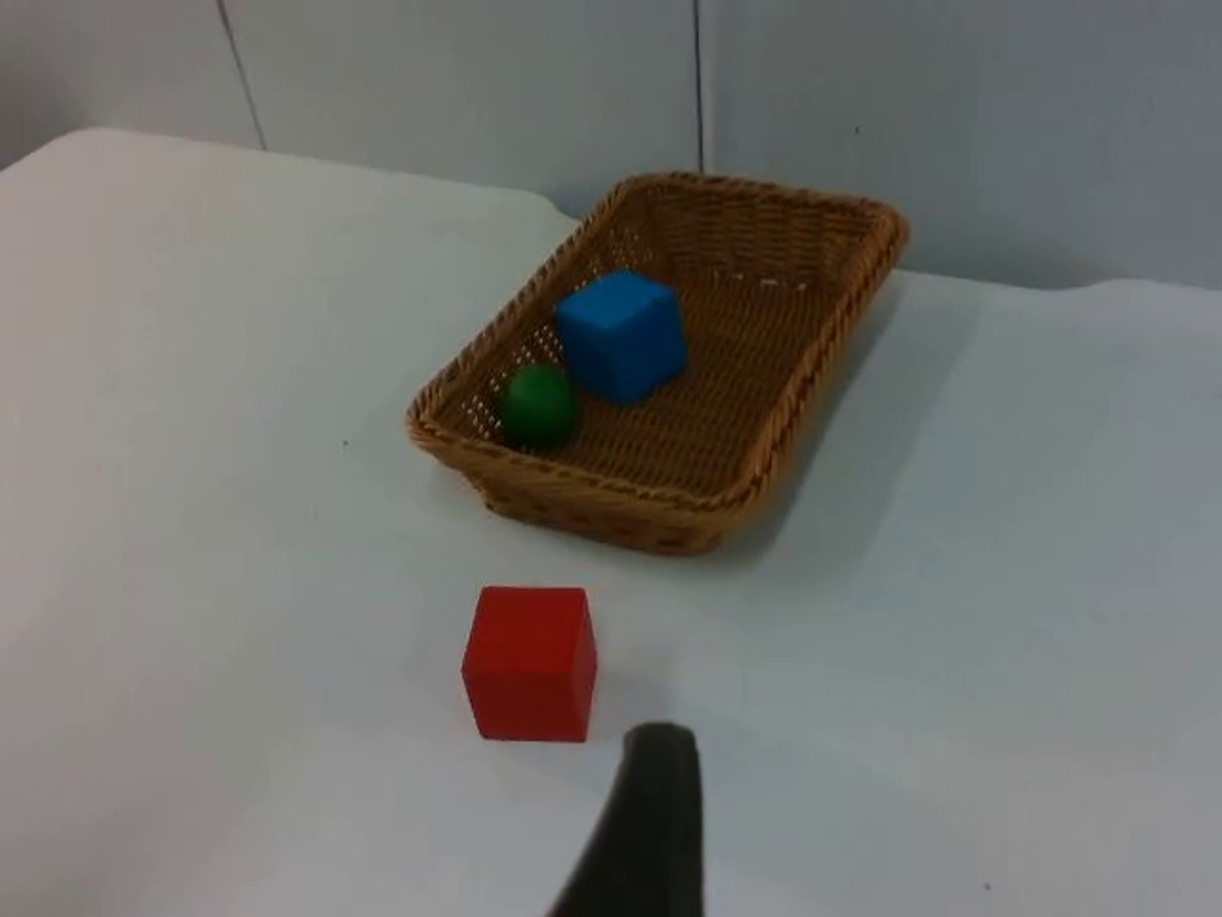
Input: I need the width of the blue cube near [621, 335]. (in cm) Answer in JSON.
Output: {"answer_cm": 6.7}
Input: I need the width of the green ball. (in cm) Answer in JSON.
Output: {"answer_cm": 4.1}
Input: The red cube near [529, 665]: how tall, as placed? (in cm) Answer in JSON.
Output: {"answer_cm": 5.3}
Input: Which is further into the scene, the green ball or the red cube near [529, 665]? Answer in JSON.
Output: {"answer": "green ball"}
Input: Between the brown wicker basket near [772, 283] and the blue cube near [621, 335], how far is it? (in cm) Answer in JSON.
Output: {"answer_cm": 15.7}
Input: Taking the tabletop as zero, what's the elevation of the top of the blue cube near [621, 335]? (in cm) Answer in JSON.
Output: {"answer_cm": 6.8}
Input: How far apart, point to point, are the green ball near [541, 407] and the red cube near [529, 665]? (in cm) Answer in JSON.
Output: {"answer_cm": 17.9}
